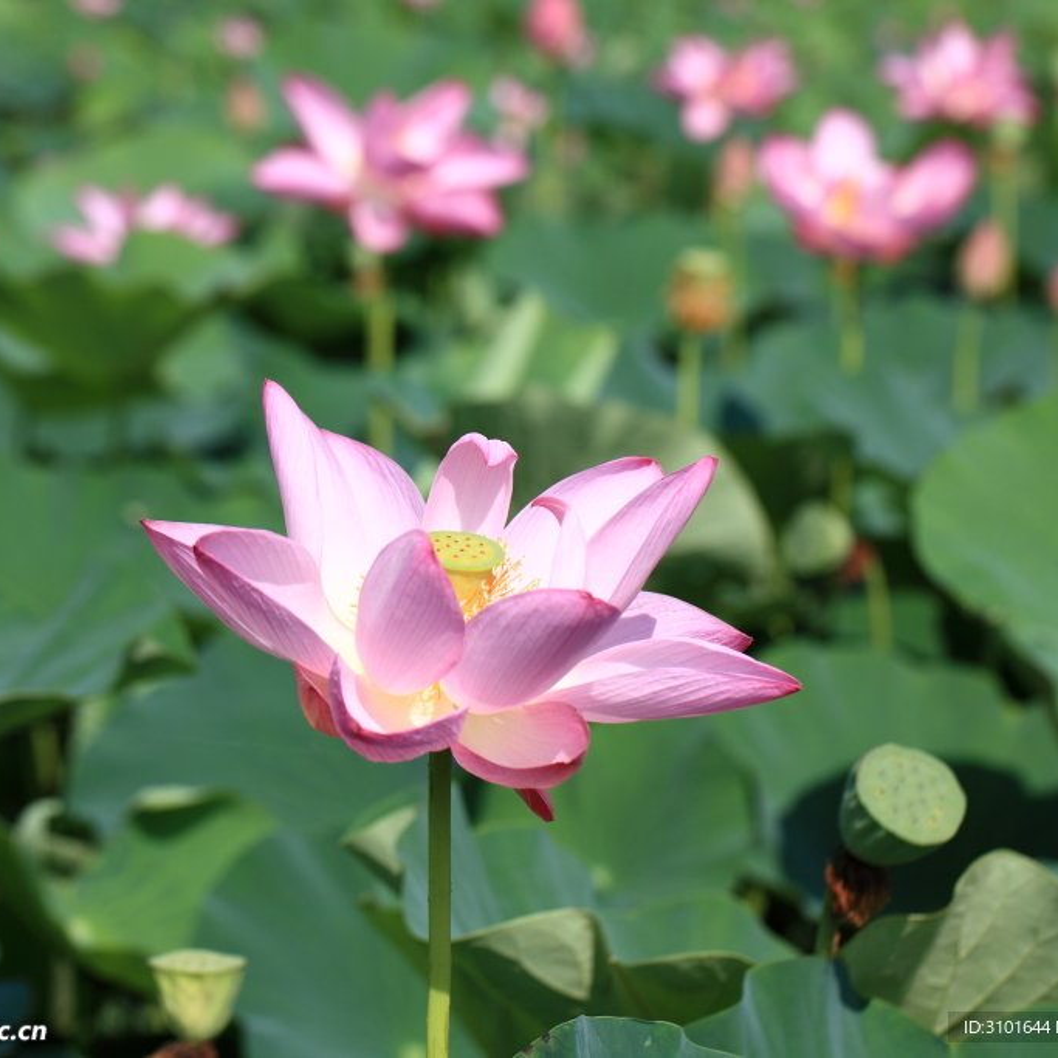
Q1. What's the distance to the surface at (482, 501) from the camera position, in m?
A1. roughly 0.85 m

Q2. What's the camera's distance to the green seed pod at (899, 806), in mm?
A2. roughly 832 mm

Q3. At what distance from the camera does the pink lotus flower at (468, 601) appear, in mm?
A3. roughly 802 mm

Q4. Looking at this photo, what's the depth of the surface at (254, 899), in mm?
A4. roughly 1165 mm

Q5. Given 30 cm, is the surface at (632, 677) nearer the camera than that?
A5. no

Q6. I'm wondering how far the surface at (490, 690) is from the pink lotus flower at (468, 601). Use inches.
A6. roughly 2 in

